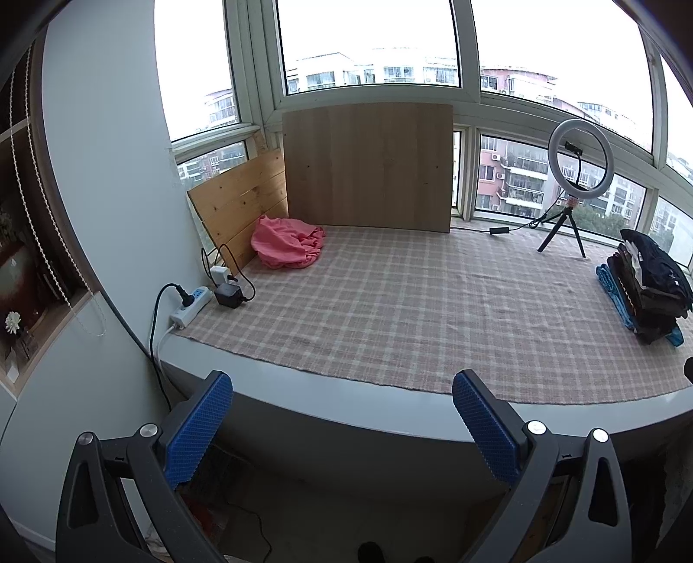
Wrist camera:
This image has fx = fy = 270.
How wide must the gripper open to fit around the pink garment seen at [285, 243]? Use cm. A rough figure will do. Approximately 20 cm
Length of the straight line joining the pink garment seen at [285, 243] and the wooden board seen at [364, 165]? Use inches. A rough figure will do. Approximately 14 in
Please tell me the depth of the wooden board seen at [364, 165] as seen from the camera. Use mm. Approximately 751 mm
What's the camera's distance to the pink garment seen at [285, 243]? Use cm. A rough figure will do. Approximately 69 cm
